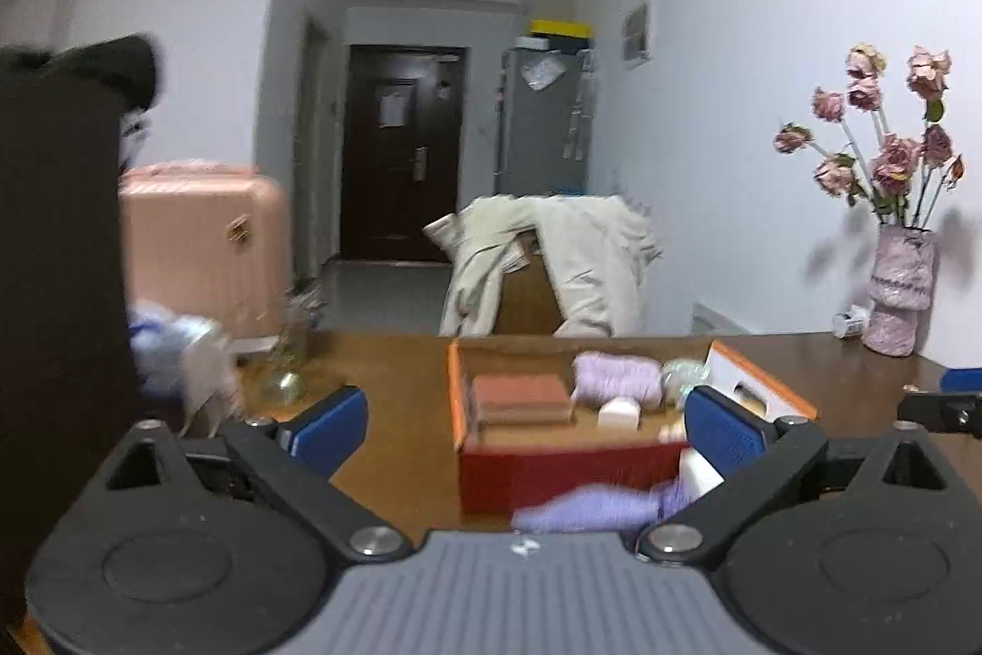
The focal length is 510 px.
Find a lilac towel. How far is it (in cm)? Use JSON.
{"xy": [604, 378], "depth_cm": 55.2}
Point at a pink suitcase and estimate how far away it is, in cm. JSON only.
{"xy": [204, 230], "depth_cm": 53.1}
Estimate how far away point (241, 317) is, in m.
0.543
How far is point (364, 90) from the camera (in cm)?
449.4
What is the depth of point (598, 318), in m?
1.296
